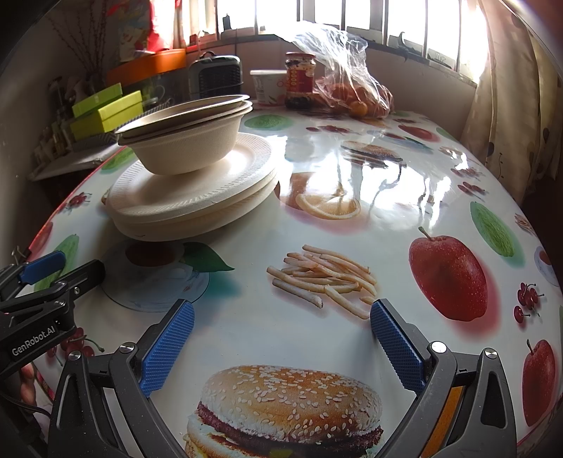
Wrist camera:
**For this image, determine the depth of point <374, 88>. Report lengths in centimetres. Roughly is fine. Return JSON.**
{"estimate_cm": 37}

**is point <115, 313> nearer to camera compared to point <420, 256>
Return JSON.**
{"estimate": true}

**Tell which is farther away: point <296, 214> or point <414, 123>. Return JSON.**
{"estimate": "point <414, 123>"}

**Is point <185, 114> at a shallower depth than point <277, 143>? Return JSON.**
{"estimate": true}

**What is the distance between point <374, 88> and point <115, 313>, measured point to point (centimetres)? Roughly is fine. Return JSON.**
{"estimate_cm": 57}

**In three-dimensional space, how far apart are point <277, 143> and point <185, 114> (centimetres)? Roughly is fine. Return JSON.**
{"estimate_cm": 17}

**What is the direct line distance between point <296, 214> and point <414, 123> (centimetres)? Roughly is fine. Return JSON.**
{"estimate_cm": 49}

